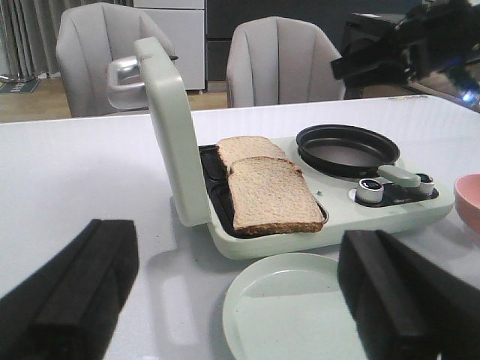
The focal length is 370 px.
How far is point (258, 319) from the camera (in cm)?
39.0
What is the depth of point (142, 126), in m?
0.84
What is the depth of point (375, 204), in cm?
48.8
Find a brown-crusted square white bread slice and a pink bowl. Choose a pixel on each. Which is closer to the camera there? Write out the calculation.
Brown-crusted square white bread slice: pixel (274, 202), depth ≈ 45.4 cm
Pink bowl: pixel (467, 185), depth ≈ 56.1 cm
Comparison: 45.4 < 56.1
Answer: brown-crusted square white bread slice
